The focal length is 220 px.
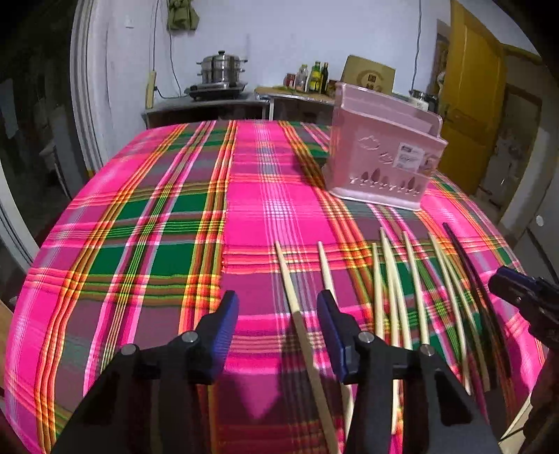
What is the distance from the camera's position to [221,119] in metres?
1.068

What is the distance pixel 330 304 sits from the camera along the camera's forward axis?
0.331 ft

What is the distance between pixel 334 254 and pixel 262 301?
0.079 meters

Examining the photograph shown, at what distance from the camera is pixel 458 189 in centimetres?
35.4

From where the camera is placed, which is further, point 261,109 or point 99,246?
point 261,109

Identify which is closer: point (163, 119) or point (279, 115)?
point (163, 119)

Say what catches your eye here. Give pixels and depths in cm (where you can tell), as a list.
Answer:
- steel pot (220,66): 89.1 cm
- pink plaid tablecloth (175,224): 19.9 cm
- yellow door (479,115)
- pink plastic utensil basket (381,161): 22.0 cm

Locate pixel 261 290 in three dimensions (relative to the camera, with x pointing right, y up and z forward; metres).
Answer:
(-0.011, -0.037, 0.156)

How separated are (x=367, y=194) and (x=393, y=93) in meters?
1.382

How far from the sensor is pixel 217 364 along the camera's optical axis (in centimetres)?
7.1

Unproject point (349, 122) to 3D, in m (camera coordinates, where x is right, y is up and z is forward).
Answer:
(0.079, 0.127, 0.197)

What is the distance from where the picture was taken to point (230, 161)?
30.6cm

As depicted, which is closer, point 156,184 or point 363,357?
point 363,357

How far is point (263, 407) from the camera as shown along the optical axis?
9.6cm

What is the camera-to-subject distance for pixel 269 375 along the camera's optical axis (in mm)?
112

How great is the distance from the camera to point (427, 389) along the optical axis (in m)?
0.043

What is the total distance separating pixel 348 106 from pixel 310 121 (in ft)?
4.245

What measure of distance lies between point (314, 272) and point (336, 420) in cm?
11.5
